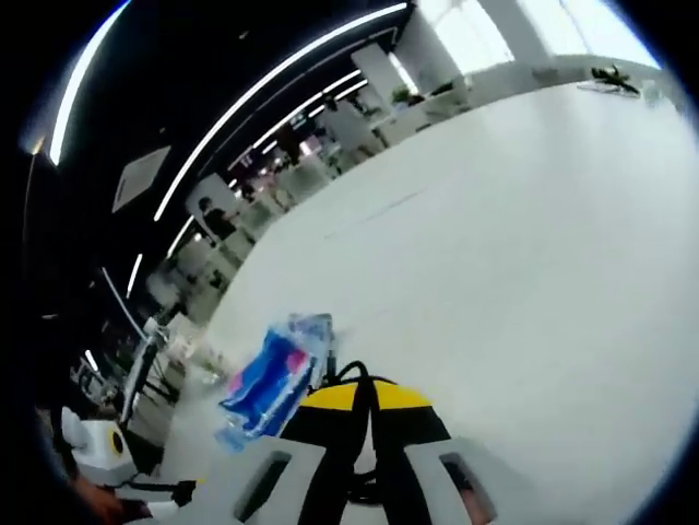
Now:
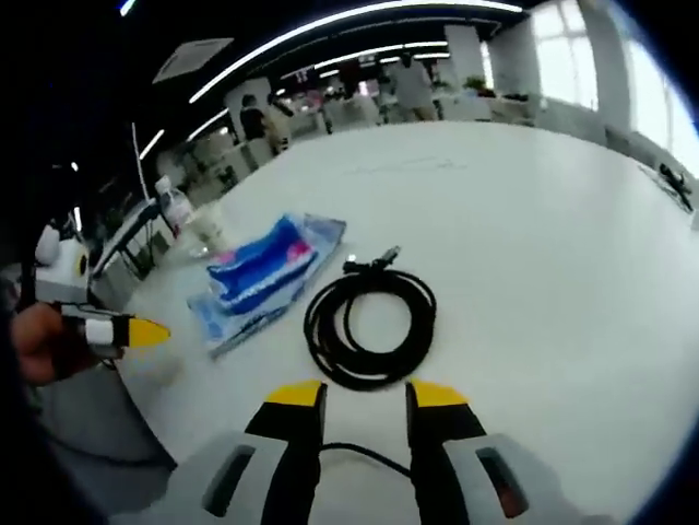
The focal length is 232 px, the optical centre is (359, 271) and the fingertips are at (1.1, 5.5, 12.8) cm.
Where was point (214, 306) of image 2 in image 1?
[242, 438]
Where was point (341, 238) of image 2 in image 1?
[332, 332]
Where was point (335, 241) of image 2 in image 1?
[328, 336]
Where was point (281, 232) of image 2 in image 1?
[273, 349]
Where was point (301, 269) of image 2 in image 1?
[307, 378]
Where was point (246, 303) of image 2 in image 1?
[269, 427]
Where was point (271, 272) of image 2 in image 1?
[280, 390]
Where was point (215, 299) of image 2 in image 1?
[239, 431]
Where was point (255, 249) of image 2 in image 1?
[256, 373]
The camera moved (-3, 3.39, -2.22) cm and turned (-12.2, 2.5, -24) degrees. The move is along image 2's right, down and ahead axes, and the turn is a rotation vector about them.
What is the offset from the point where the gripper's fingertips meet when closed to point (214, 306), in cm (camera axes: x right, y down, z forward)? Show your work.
Match in image 1: (242, 438)
Lens distortion: too large to triangulate
Estimated depth ≈ 24.1 cm
Right of the camera ≈ -17.6 cm
Down from the camera ≈ 4.2 cm
Offset = (right, down, depth) - fingertips = (-17.6, 4.2, 24.1) - (1.1, 5.5, 12.8) = (-18.7, -1.3, 11.3) cm
Between the fingers? no
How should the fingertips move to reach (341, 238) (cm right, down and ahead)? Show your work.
Match in image 1: (332, 332)
Lens distortion: small
With the camera's turn undone = (332, 332) rotated by (12.2, -2.5, 24) degrees = (311, 265)
Shift in x = 311 - 341 = -30 px
Pixels from centre = 311 - 359 = -48 px
Depth = (focal length · move right - pixels from centre · move ahead) / shift = (232 · (-3) - (-48) · (-2.22)) / (-30) = (-696 - 106.56) / (-30) = -802.56 / (-30) = 26.8 cm
Right of the camera = (x - centre x) · depth / focal length = (341 - 359) · 26.8 / 232 = -2.1 cm
Down from the camera = (y - centre y) · depth / focal length = (238 - 271) · 26.8 / 232 = -3.8 cm
Offset = (right, down, depth) - fingertips = (-2.1, -3.8, 26.8) - (1.1, 5.5, 12.8) = (-3.2, -9.3, 14.0) cm
Between the fingers? no
